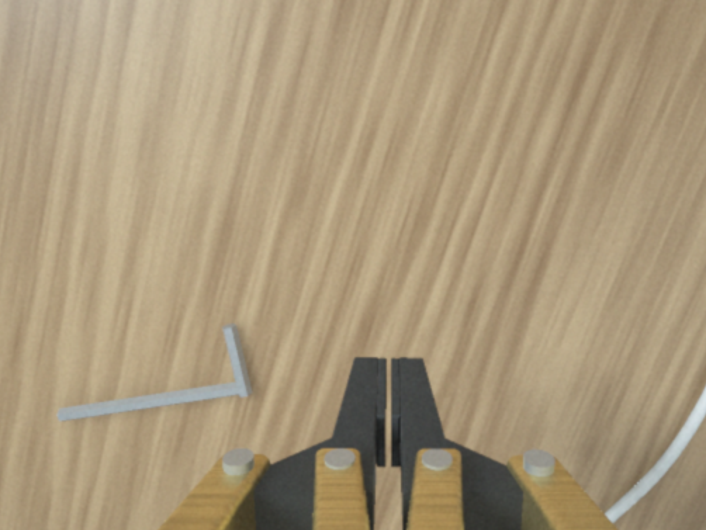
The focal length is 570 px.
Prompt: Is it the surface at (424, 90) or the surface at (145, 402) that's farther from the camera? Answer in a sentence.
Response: That's the surface at (145, 402).

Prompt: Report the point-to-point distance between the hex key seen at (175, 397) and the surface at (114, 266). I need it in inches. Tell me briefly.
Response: About 2.0 inches apart.

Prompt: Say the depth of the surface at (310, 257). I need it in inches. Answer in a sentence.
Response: It's 7.9 inches away.

